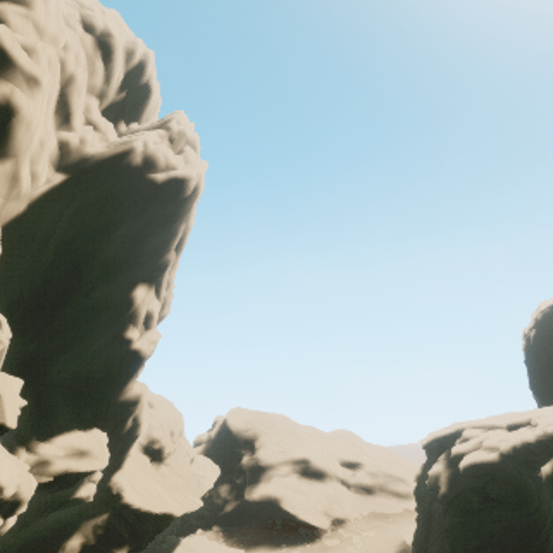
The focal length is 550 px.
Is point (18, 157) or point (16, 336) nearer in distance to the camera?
point (18, 157)

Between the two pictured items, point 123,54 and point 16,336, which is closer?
point 16,336

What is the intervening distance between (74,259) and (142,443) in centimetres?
2135

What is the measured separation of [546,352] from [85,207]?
47242 millimetres

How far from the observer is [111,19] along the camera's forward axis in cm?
3467

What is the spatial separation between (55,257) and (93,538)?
20.3 m

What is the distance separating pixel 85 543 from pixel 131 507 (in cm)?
377

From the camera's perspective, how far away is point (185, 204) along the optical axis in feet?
125

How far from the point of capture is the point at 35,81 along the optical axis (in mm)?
24763

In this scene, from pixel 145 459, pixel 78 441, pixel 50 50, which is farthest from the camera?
pixel 145 459

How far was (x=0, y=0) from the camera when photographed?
25.0 metres

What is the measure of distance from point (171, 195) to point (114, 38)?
34.0 feet

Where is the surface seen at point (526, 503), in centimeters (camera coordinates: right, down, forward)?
(1641, 1500, 3820)

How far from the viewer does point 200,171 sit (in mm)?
38207

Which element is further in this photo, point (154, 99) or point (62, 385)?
point (154, 99)

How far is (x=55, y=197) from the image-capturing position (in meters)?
29.2

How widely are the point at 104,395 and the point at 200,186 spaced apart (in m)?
16.0

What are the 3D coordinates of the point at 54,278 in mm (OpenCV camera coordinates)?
(-13021, 43, 31339)

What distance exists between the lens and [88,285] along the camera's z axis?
33.5m

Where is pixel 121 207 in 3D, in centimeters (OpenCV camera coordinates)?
(-958, -427, 3304)

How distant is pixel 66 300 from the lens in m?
32.4

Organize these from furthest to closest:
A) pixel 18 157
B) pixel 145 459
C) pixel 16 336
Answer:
pixel 145 459
pixel 16 336
pixel 18 157

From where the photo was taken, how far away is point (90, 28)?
106 feet
